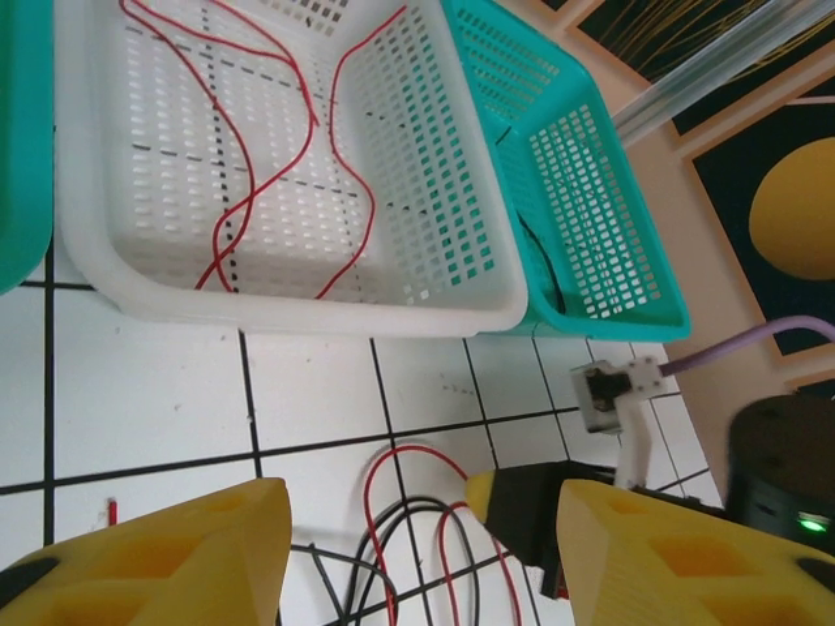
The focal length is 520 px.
To aim the arm at the white basket seen at (x=151, y=170), jog it 16.6cm left and 1.2cm up.
The along-axis distance from the fingertips to the white basket seen at (x=151, y=170) works out to 25.6cm.
